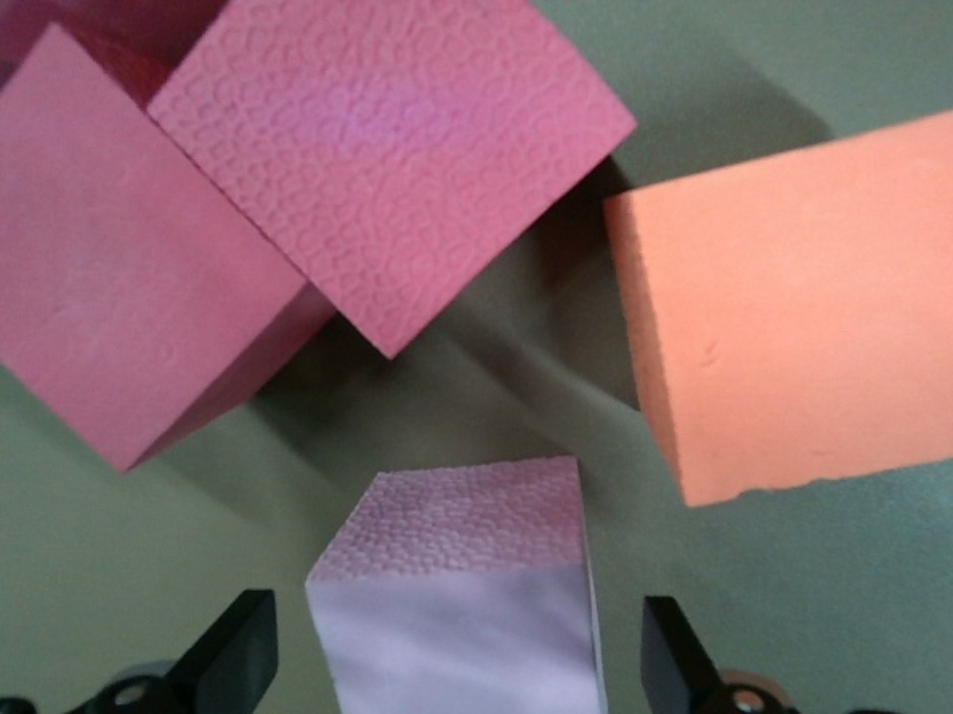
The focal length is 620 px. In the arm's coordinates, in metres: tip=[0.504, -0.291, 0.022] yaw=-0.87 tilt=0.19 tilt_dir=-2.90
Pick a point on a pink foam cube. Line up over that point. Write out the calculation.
Pink foam cube: at (453, 602)
Where the gripper would land: (460, 627)
Gap right in the image ≈ 0.003 m
Gap up in the image ≈ 0.029 m
Image right, in the arm's axes = (cos(yaw), sin(yaw)) = (cos(-0.87), sin(-0.87)) = (0.645, -0.764)
Image up, in the arm's axes = (-sin(yaw), cos(yaw)) = (0.764, 0.645)
Move = gap right × image right + gap up × image up = 0.003 × (0.645, -0.764) + 0.029 × (0.764, 0.645) = (0.024, 0.016) m
Target = tip + move = (0.504, -0.291) + (0.024, 0.016) = (0.528, -0.275) m
Distance to move = √(0.024² + 0.016²) = 0.029 m
Lined up already (within 0.02 m)? 0.029 ≥ 0.02, so no
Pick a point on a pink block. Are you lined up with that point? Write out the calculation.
Pink block: at (392, 140)
Where the gripper would land: (460, 627)
Gap right in the image ≈ -0.004 m
Gap up in the image ≈ 0.117 m
Image right, in the arm's axes = (cos(yaw), sin(yaw)) = (cos(-0.87), sin(-0.87)) = (0.645, -0.764)
Image up, in the arm's axes = (-sin(yaw), cos(yaw)) = (0.764, 0.645)
Move = gap right × image right + gap up × image up = -0.004 × (0.645, -0.764) + 0.117 × (0.764, 0.645) = (0.087, 0.079) m
Target = tip + move = (0.504, -0.291) + (0.087, 0.079) = (0.591, -0.212) m
Distance to move = √(0.087² + 0.079²) = 0.118 m
Lined up (within 0.02 m)? 0.118 ≥ 0.02, so no
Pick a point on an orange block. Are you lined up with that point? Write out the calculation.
Orange block: at (817, 289)
Where the gripper would land: (460, 627)
Gap right in the image ≈ 0.068 m
Gap up in the image ≈ 0.092 m
Image right, in the arm's axes = (cos(yaw), sin(yaw)) = (cos(-0.87), sin(-0.87)) = (0.645, -0.764)
Image up, in the arm's axes = (-sin(yaw), cos(yaw)) = (0.764, 0.645)
Move = gap right × image right + gap up × image up = 0.068 × (0.645, -0.764) + 0.092 × (0.764, 0.645) = (0.114, 0.007) m
Target = tip + move = (0.504, -0.291) + (0.114, 0.007) = (0.618, -0.284) m
Distance to move = √(0.114² + 0.007²) = 0.114 m
Lined up (within 0.02 m)? 0.114 ≥ 0.02, so no
